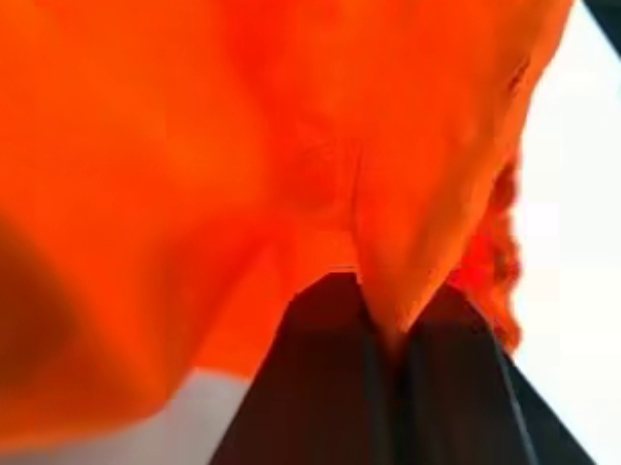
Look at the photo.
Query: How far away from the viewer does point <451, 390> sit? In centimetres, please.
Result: Approximately 6.7 centimetres.
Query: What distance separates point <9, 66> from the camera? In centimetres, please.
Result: That's 12.7 centimetres.
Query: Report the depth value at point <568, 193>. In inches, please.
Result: 14.6 inches.
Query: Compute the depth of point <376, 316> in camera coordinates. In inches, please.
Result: 3.0 inches.
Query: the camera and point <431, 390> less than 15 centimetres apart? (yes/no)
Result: Yes.
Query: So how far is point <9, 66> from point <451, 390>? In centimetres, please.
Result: That's roughly 9.3 centimetres.
